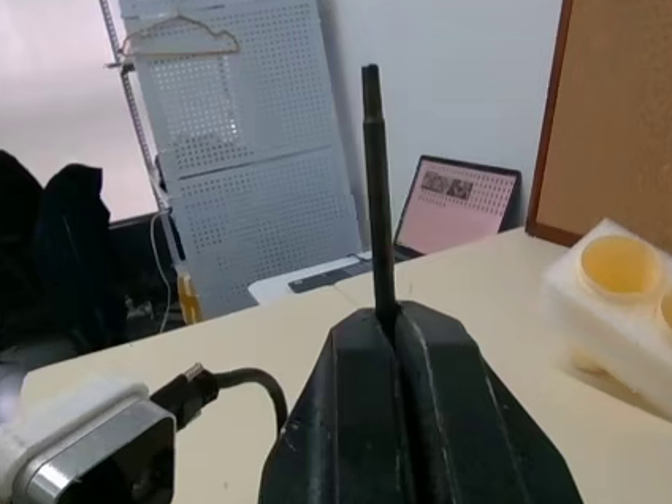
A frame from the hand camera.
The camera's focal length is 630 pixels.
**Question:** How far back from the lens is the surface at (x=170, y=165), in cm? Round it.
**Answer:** ~146 centimeters

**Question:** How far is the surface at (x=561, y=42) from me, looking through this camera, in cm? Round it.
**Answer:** ~79 centimeters

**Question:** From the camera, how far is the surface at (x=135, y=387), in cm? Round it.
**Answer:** ~18 centimeters

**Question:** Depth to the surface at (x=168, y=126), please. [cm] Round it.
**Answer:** ~144 centimeters

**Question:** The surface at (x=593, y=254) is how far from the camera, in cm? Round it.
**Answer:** ~46 centimeters

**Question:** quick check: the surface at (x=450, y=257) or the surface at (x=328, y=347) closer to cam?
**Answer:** the surface at (x=328, y=347)

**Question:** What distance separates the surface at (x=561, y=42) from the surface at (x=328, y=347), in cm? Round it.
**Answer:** ~81 centimeters

